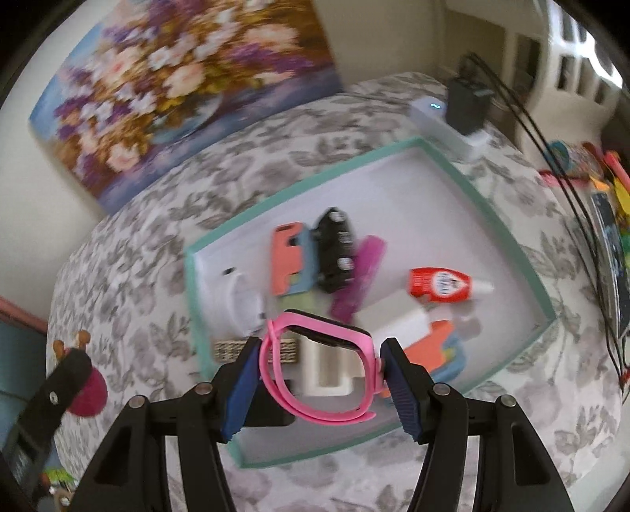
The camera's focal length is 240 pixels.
what is distance of the spot at pixel 180,99 to the camera
Report lengths in m. Roughly is fine. Number only.
0.28
Report the depth value at the red glue bottle seen at 440,284. Report lengths in m. Roughly is fine. Number only.
0.17
checking depth order, the shallow teal-rimmed tray seen at 464,220 or the spot at pixel 139,156 nearer the camera?
shallow teal-rimmed tray seen at 464,220
Looking from the camera, how much further away is the coral phone case seen at 287,262 than the pink watch seen at 323,362? Report lengths in m. Roughly is fine. Number only.
0.04
the camera and the spot at pixel 206,379 less than 0.3 meters apart?
yes
Find the depth of the black case seen at 334,248. Report lengths in m. Roughly is fine. Number only.
0.19
For this photo, is the spot at pixel 151,384 or the spot at pixel 378,334 closer to the camera?
spot at pixel 378,334
